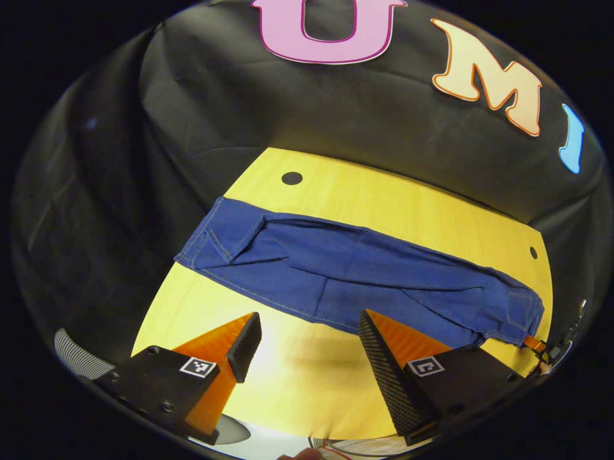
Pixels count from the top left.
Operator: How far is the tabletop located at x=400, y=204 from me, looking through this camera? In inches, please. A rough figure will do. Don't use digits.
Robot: nineteen inches
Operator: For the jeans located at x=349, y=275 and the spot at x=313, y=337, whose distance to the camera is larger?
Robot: the jeans located at x=349, y=275
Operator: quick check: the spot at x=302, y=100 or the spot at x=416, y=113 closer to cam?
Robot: the spot at x=416, y=113
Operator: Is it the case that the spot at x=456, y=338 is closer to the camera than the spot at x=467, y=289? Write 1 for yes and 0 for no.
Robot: 1
